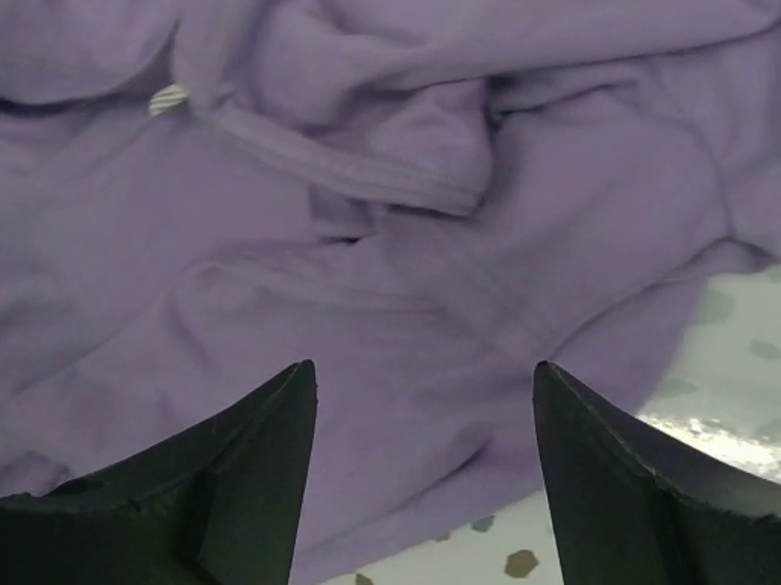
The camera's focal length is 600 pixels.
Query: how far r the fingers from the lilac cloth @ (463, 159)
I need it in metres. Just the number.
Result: 0.083
